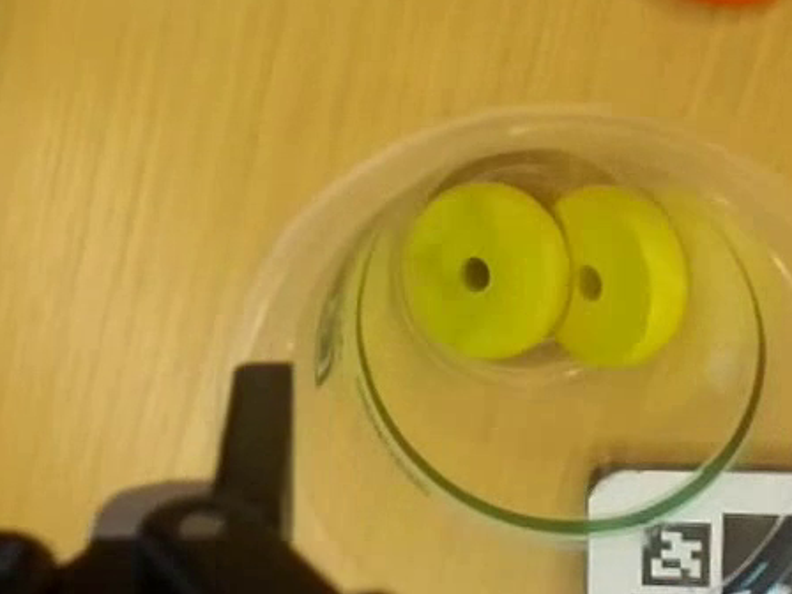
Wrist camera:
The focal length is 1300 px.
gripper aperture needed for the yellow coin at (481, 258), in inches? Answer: 1.4
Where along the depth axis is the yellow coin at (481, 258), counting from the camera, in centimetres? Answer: 27.6
